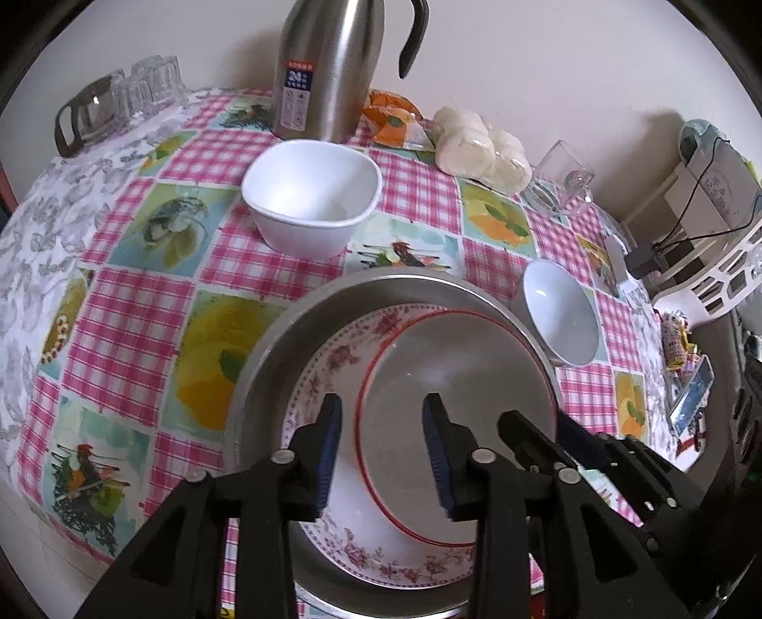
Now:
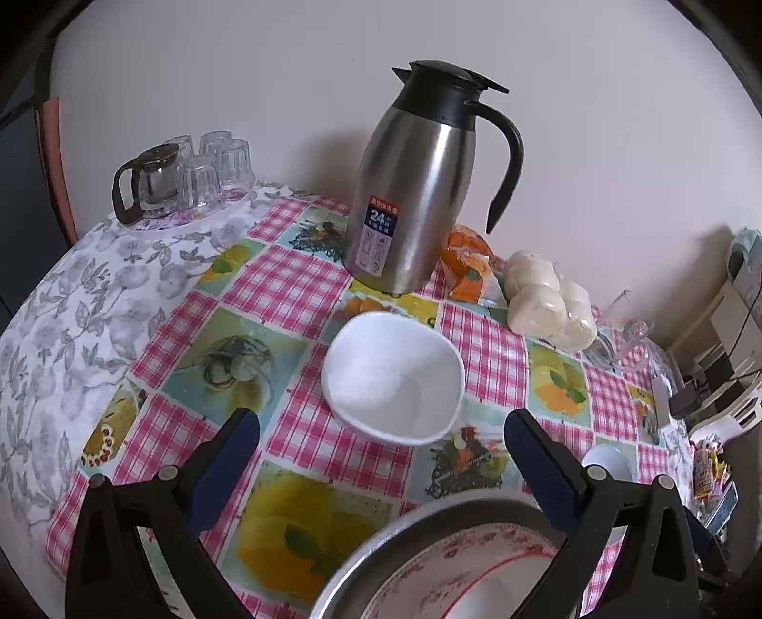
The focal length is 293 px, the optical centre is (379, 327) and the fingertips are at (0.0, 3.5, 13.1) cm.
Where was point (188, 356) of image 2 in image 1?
[130, 228]
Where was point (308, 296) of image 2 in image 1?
[237, 156]
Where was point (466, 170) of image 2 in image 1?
[376, 28]
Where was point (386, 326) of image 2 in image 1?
[302, 150]
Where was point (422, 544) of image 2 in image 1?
[345, 320]
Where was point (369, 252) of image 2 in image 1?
[291, 110]
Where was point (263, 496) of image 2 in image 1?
[198, 325]
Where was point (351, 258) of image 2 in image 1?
[277, 123]
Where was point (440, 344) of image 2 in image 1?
[355, 157]
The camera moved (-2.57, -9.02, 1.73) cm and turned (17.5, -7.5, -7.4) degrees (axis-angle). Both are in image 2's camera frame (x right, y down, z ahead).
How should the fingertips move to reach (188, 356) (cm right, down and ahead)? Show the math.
Match in image 1: (130, 228)
Lens distortion: too large to triangulate
Estimated depth ≈ 24.6 cm
Right of the camera ≈ -19.1 cm
Down from the camera ≈ 2.9 cm
Offset = (right, down, depth) - fingertips = (-19.1, 2.9, 24.6) - (0.0, 3.5, 13.1) = (-19.1, -0.6, 11.5) cm
Between the fingers? no
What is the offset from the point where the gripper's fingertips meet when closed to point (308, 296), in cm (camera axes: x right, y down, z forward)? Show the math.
Match in image 1: (237, 156)
Lens distortion: too large to triangulate
Estimated depth ≈ 32.7 cm
Right of the camera ≈ -8.2 cm
Down from the camera ≈ -3.6 cm
Offset = (right, down, depth) - fingertips = (-8.2, -3.6, 32.7) - (0.0, 3.5, 13.1) = (-8.2, -7.1, 19.6) cm
Between the fingers? no
